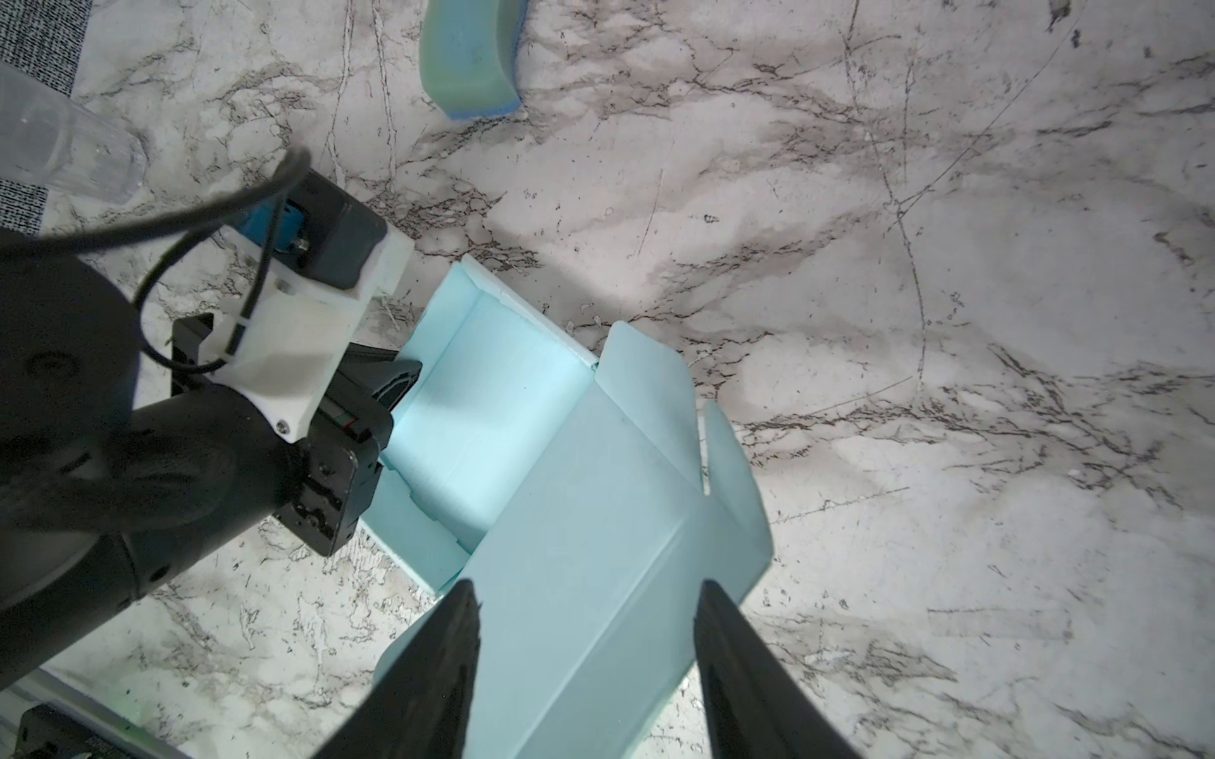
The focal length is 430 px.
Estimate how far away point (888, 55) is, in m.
0.24
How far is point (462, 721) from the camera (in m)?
0.08
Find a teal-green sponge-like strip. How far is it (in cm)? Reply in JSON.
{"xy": [470, 30], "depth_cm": 27.8}
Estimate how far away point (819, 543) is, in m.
0.23
